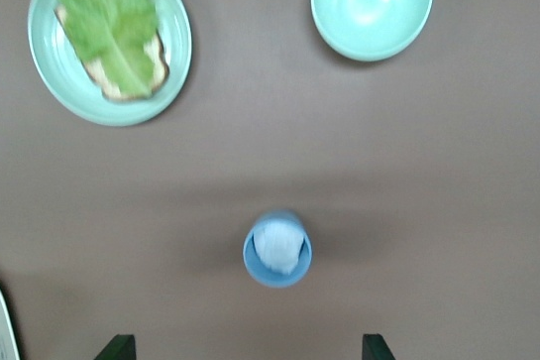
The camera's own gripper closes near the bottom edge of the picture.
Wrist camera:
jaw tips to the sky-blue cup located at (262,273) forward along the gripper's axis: 30 cm.
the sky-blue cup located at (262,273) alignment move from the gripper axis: Left: 1 cm, then down: 6 cm.
